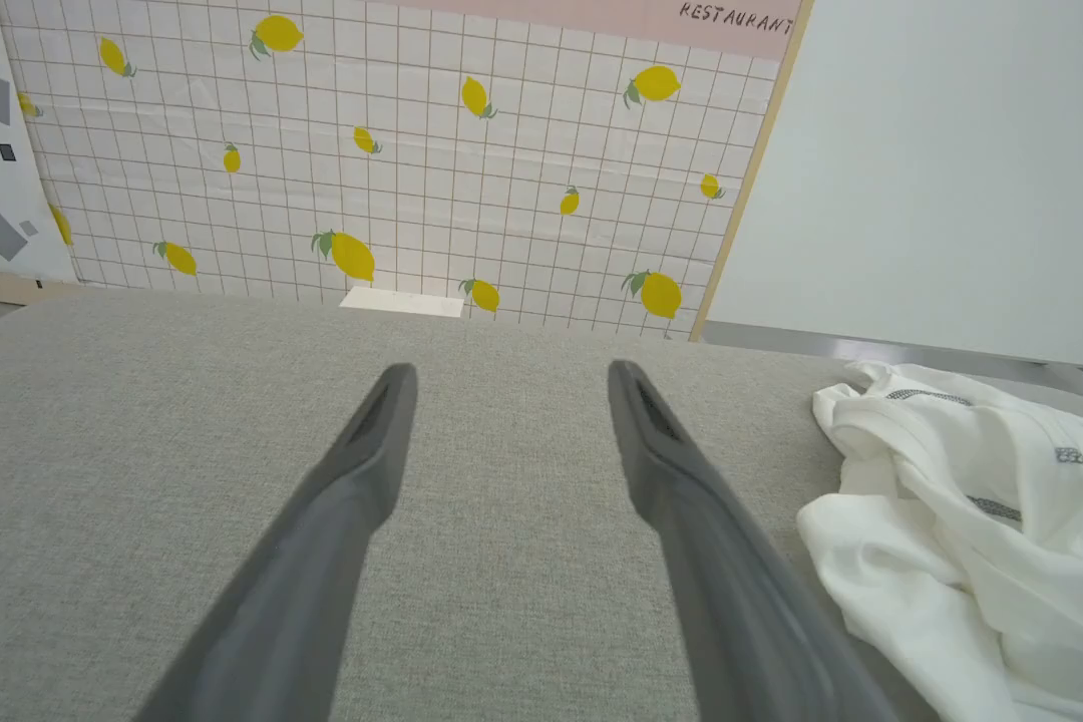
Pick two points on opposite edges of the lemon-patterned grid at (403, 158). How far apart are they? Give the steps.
Real size ≈ 125.2 cm
Edges: (29, 123), (738, 191)
Apparent size = √((738 − 29)² + (191 − 123)²) = 712 px
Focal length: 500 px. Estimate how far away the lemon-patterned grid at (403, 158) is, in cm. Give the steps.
Depth = focal length × real size ÷ apparent size = 500 × 125.2 ÷ 712 = 87.9 cm
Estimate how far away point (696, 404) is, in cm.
35.9
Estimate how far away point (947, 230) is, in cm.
102.3
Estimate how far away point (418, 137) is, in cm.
83.6
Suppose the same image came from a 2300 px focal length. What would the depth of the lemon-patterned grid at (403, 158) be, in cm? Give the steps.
Depth = focal length × real size ÷ apparent size = 2300 × 125.2 ÷ 712 = 404.4 cm
